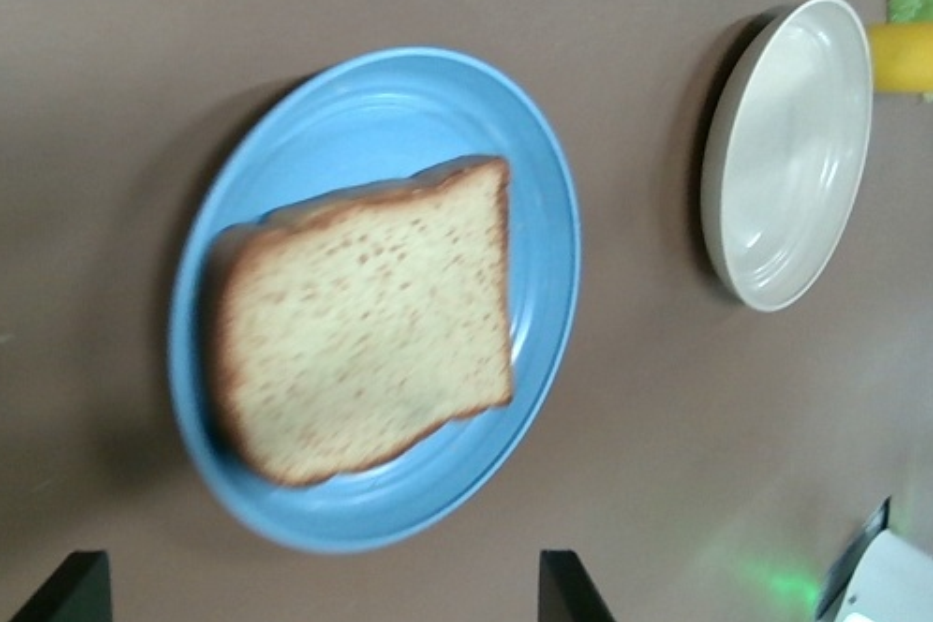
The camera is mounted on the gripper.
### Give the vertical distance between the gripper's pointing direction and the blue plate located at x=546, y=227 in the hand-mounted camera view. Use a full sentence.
The gripper's vertical error to the blue plate located at x=546, y=227, expressed in its own frame, is 7.6 centimeters up.

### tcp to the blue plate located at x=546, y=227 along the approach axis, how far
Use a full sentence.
The gripper's remaining advance to be level with the blue plate located at x=546, y=227 is 17.4 centimeters.

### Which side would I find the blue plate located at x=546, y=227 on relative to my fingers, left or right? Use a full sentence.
Measured against the claw, the blue plate located at x=546, y=227 lies right.

